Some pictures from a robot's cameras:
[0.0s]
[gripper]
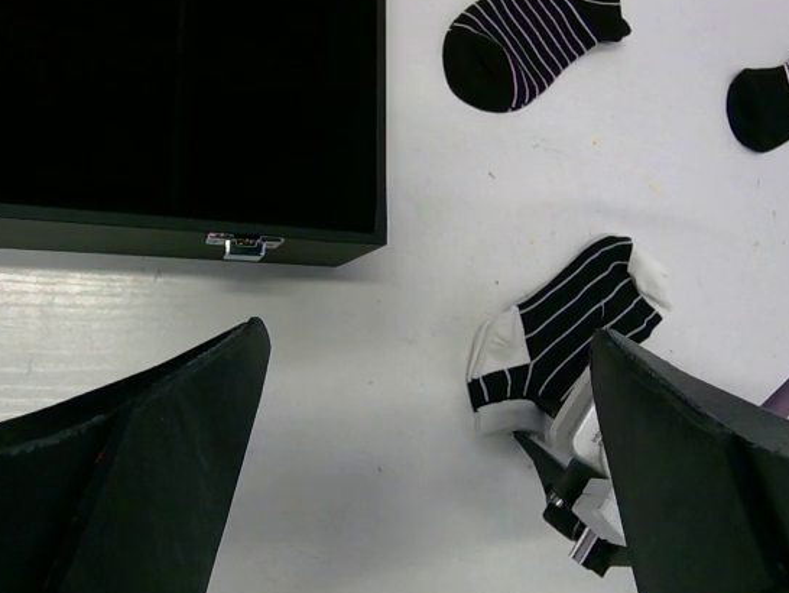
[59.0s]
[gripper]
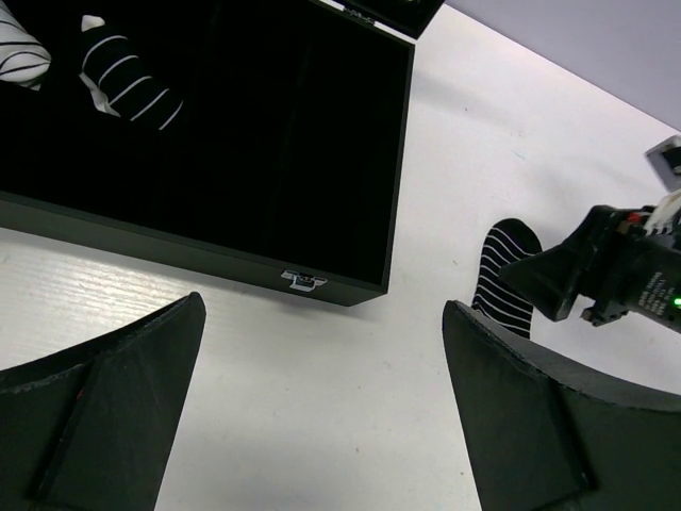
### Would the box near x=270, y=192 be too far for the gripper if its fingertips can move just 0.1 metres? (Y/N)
Y

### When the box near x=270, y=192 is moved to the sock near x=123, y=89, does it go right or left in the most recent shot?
Left

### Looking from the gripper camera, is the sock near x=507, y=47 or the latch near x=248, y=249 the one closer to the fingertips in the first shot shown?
The latch

